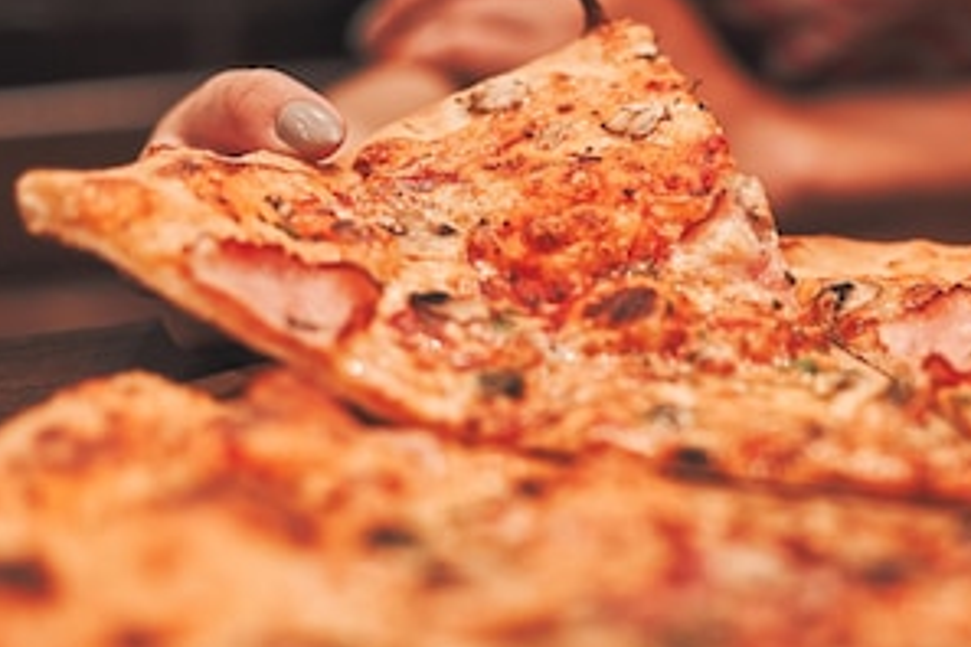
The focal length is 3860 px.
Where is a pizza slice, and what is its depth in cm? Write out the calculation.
Position in the image: (462, 240)
Endpoints: (31, 227), (769, 233)
Span in the image = √((769 - 31)² + (233 - 227)²) = 738 px
Physical span ≈ 15.0 cm
Distance from the camera = focal length · physical span / span in the image = 3860 · 15.0 / 738 = 78.5 cm
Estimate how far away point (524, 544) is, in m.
0.676
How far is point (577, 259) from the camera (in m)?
0.795
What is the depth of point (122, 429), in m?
0.703
